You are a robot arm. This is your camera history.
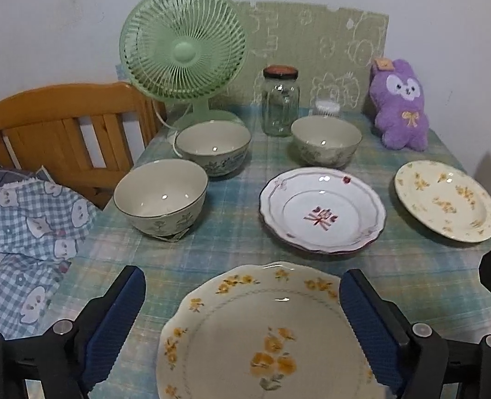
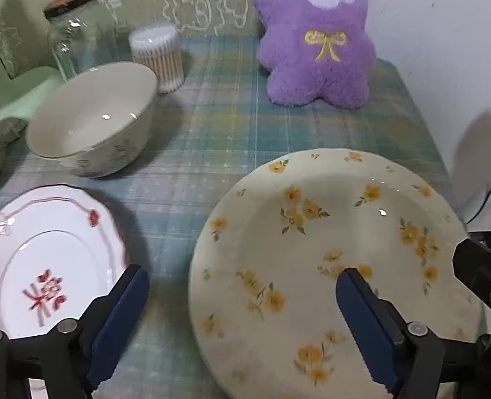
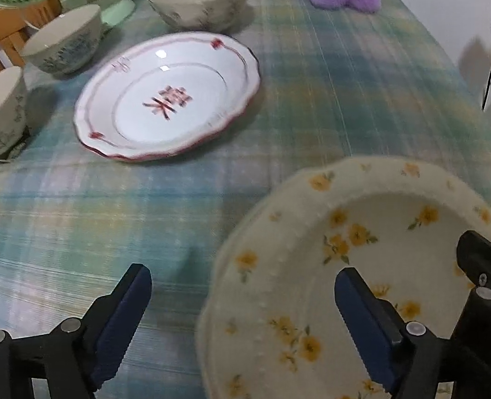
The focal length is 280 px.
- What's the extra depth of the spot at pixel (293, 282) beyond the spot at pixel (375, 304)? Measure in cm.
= 6.6
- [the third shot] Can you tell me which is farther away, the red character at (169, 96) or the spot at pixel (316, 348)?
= red character at (169, 96)
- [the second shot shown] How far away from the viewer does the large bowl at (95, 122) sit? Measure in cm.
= 24.9
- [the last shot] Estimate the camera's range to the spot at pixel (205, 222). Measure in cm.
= 20.4
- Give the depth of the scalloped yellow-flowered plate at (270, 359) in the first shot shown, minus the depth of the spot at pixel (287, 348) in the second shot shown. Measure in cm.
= 9.0
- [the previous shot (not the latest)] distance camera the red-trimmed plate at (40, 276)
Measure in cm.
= 18.7
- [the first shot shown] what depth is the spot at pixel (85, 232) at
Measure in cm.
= 74.0
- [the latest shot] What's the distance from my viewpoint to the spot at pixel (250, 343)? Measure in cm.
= 12.5
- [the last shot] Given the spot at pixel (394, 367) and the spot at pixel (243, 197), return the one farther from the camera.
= spot at pixel (243, 197)
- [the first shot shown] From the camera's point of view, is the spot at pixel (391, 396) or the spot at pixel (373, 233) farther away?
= spot at pixel (373, 233)
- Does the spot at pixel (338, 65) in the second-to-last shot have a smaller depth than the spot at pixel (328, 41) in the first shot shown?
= Yes
